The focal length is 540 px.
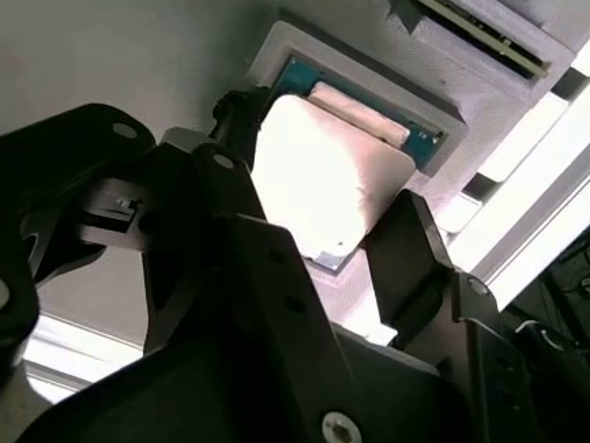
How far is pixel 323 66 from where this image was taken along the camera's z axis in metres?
0.132

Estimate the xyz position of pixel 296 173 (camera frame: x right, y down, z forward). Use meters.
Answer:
(0.000, -0.013, 0.146)

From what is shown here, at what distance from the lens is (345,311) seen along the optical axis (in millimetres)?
200

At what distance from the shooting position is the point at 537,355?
0.360 ft

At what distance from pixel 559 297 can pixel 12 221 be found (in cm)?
111.7

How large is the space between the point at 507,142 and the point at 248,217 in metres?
0.102

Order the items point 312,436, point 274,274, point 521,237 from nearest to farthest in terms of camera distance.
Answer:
point 312,436 < point 274,274 < point 521,237

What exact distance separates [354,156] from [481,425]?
81 millimetres

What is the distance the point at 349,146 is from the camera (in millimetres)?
142

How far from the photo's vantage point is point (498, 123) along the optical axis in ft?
0.501

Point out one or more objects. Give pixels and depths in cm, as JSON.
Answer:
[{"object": "cpu", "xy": [331, 186], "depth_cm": 14.9}]

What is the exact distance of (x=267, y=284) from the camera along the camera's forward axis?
0.083m

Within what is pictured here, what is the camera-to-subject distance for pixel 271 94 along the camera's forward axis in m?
0.135

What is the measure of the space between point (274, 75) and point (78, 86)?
5.7cm

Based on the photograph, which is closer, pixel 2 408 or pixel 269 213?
pixel 2 408

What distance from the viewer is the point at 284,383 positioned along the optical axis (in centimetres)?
6.9

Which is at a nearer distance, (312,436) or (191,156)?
(312,436)

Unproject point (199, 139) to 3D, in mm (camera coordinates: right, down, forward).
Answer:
(-22, -19, 126)
